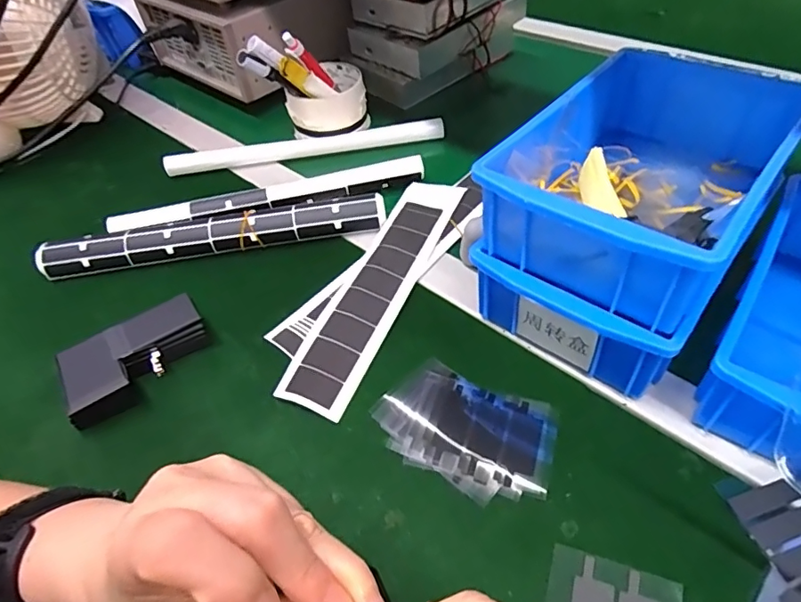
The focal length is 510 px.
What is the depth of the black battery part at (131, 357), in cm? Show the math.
Edges: (64, 397), (206, 324)
Actual size ≈ 11.2 cm
Apparent size = √((206 − 64)² + (397 − 324)²) = 160 px
Distance = focal length × actual size / apparent size = 510 × 11.2 / 160 = 35.7 cm
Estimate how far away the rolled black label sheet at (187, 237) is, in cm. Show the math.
Edges: (35, 263), (383, 208)
Actual size ≈ 30.4 cm
Apparent size = √((383 − 35)² + (263 − 208)²) = 352 px
Distance = focal length × actual size / apparent size = 510 × 30.4 / 352 = 44.0 cm
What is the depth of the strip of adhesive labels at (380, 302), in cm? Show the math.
Edges: (432, 184), (306, 408)
Actual size ≈ 20.1 cm
Apparent size = √((432 − 306)² + (408 − 184)²) = 257 px
Distance = focal length × actual size / apparent size = 510 × 20.1 / 257 = 39.9 cm
